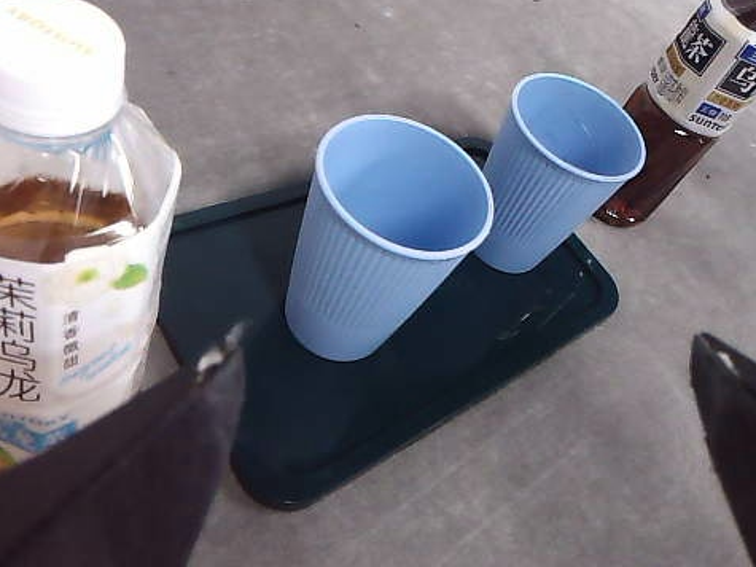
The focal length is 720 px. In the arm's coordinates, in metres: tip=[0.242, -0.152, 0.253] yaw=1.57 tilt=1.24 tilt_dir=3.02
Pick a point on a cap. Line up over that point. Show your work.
Cap: at (45, 50)
Going straight down, the gripper lands: below the picture
Offset right in the picture ≈ -0.094 m
Offset up in the picture ≈ 0.061 m
Picture right, in the arm's axes = (cos(yaw), sin(yaw)) = (cos(1.57), sin(1.57)) = (0.001, 1.000)
Picture up, in the arm's axes = (-sin(yaw), cos(yaw)) = (-1.000, 0.001)
Move = offset right × picture right + offset up × picture up = -0.094 × (0.001, 1.000) + 0.061 × (-1.000, 0.001) = (-0.061, -0.094) m
Target = tip + move = (0.242, -0.152) + (-0.061, -0.094) = (0.181, -0.246) m
Length of the move = √((-0.061)² + (-0.094)²) = 0.112 m
Lined up before the move (within 0.02 m)? 0.112 ≥ 0.02, so no
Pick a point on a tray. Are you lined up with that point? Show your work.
Tray: at (320, 419)
Going straight down, the gripper lands: below the picture
Offset right in the picture ≈ 0.002 m
Offset up in the picture ≈ 0.118 m
Picture right, in the arm's axes = (cos(yaw), sin(yaw)) = (cos(1.57), sin(1.57)) = (0.001, 1.000)
Picture up, in the arm's axes = (-sin(yaw), cos(yaw)) = (-1.000, 0.001)
Move = offset right × picture right + offset up × picture up = 0.002 × (0.001, 1.000) + 0.118 × (-1.000, 0.001) = (-0.118, 0.002) m
Target = tip + move = (0.242, -0.152) + (-0.118, 0.002) = (0.124, -0.150) m
Length of the move = √((-0.118)² + 0.002²) = 0.118 m
Lined up (within 0.02 m)? 0.118 ≥ 0.02, so no
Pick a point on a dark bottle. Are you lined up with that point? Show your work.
Dark bottle: at (734, 45)
Going straight down, the gripper lands: below the picture
Offset right in the picture ≈ 0.187 m
Offset up in the picture ≈ 0.309 m
Picture right, in the arm's axes = (cos(yaw), sin(yaw)) = (cos(1.57), sin(1.57)) = (0.001, 1.000)
Picture up, in the arm's axes = (-sin(yaw), cos(yaw)) = (-1.000, 0.001)
Move = offset right × picture right + offset up × picture up = 0.187 × (0.001, 1.000) + 0.309 × (-1.000, 0.001) = (-0.309, 0.187) m
Target = tip + move = (0.242, -0.152) + (-0.309, 0.187) = (-0.067, 0.035) m
Length of the move = √((-0.309)² + 0.187²) = 0.361 m
Lined up (within 0.02 m)? 0.361 ≥ 0.02, so no
